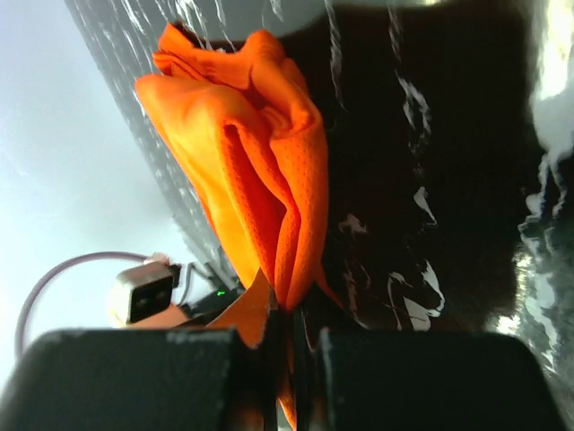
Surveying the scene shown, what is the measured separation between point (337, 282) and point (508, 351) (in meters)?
0.176

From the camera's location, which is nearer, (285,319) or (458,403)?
(458,403)

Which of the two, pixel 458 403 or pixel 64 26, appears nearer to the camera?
pixel 458 403

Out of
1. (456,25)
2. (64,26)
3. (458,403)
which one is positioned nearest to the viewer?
(458,403)

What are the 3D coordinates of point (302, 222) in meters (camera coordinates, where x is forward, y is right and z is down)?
(0.103, 0.004, 0.001)

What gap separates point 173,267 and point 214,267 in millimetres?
371

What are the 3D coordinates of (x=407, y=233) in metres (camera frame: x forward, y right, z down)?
(0.129, 0.043, 0.005)

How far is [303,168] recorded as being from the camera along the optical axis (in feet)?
0.335

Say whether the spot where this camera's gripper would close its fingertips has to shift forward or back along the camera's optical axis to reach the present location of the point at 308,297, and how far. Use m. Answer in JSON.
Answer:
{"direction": "back", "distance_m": 0.050}

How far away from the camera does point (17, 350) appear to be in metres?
0.782

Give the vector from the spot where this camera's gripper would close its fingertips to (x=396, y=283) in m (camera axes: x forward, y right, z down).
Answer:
(0.003, 0.048, 0.008)

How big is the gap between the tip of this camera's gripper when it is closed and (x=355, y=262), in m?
0.043

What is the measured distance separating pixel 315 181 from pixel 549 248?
0.062 m

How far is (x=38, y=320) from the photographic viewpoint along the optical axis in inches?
30.81

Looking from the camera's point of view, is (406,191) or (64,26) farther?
(64,26)

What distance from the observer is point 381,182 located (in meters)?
0.127

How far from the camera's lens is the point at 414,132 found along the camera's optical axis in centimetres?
10.3

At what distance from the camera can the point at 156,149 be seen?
0.538m

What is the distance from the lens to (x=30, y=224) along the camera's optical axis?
0.697 metres

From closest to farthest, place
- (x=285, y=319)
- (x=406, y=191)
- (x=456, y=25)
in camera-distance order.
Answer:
(x=456, y=25) → (x=285, y=319) → (x=406, y=191)

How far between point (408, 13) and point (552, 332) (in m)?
0.094

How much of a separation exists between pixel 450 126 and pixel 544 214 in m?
0.031

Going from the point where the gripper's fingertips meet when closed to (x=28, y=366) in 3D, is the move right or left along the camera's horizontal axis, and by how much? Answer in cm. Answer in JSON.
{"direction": "left", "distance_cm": 2.3}

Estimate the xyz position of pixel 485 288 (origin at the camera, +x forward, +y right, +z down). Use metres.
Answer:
(0.110, 0.062, 0.022)

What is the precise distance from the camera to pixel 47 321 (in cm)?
79.4

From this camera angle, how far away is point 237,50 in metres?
0.167

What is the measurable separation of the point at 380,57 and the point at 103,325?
0.971m
